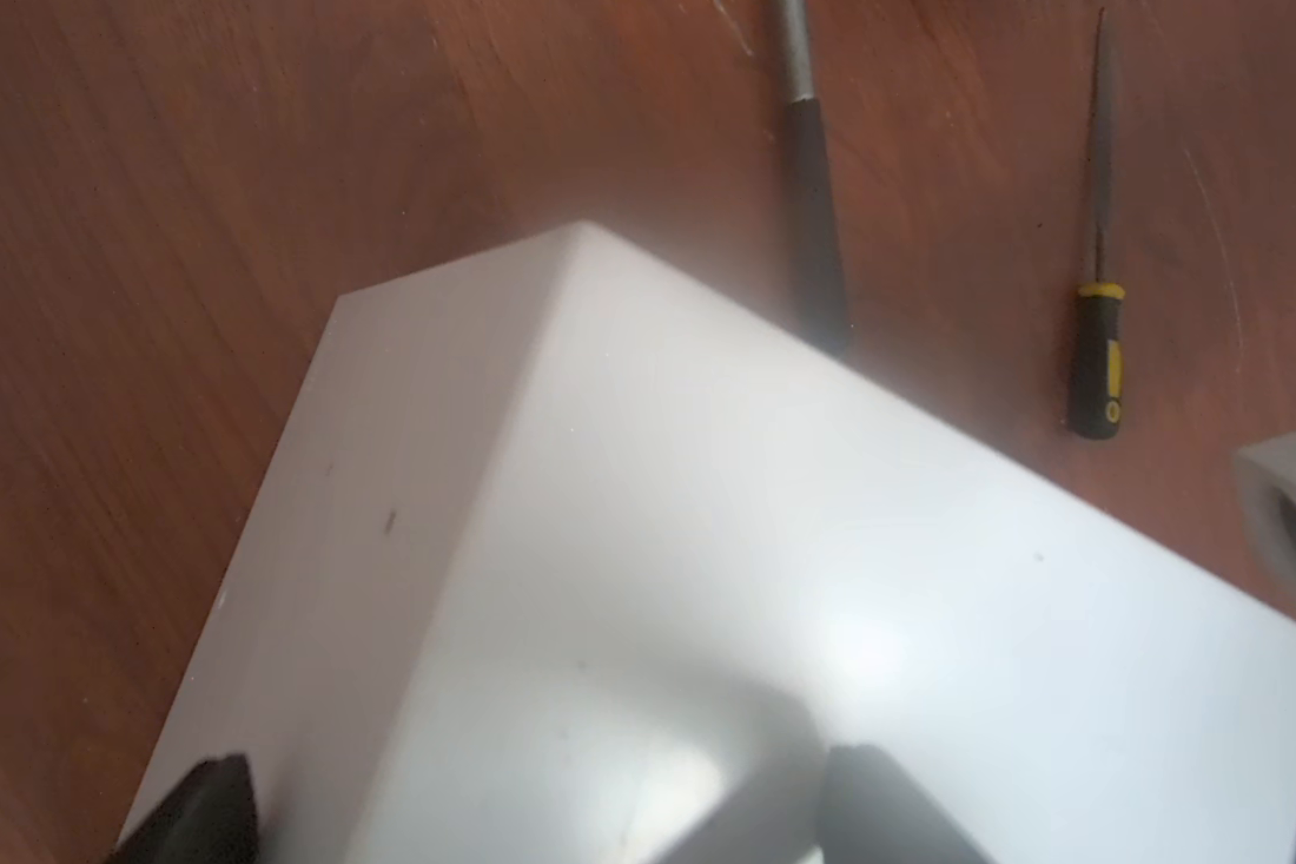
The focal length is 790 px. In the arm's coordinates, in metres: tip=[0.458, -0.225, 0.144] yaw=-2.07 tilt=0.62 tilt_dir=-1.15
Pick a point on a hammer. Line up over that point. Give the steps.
Hammer: pixel (797, 67)
Going straight down, the gripper lands at: (547, 769)
Offset right in the image ≈ 0.147 m
Offset up in the image ≈ 0.134 m
Image right, in the arm's axes = (cos(yaw), sin(yaw)) = (cos(-2.07), sin(-2.07)) = (-0.479, -0.878)
Image up, in the arm's axes = (-sin(yaw), cos(yaw)) = (0.878, -0.479)
Move = offset right * image right + offset up * image up = 0.147 * (-0.479, -0.878) + 0.134 * (0.878, -0.479) = (0.047, -0.193) m
Target = tip + move = (0.458, -0.225) + (0.047, -0.193) = (0.505, -0.418) m
Distance to move = sqrt(0.047^2 + (-0.193)^2) = 0.199 m
Lined up before the move (within 0.02 m)? 0.199 >= 0.02, so no
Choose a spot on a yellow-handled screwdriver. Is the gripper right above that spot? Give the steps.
Yellow-handled screwdriver: pixel (1096, 362)
Going straight down, the gripper lands at: (547, 769)
Offset right in the image ≈ 0.301 m
Offset up in the image ≈ 0.037 m
Image right, in the arm's axes = (cos(yaw), sin(yaw)) = (cos(-2.07), sin(-2.07)) = (-0.479, -0.878)
Image up, in the arm's axes = (-sin(yaw), cos(yaw)) = (0.878, -0.479)
Move = offset right * image right + offset up * image up = 0.301 * (-0.479, -0.878) + 0.037 * (0.878, -0.479) = (-0.112, -0.282) m
Target = tip + move = (0.458, -0.225) + (-0.112, -0.282) = (0.346, -0.507) m
Distance to move = sqrt((-0.112)^2 + (-0.282)^2) = 0.303 m
Lined up (within 0.02 m)? 0.303 >= 0.02, so no
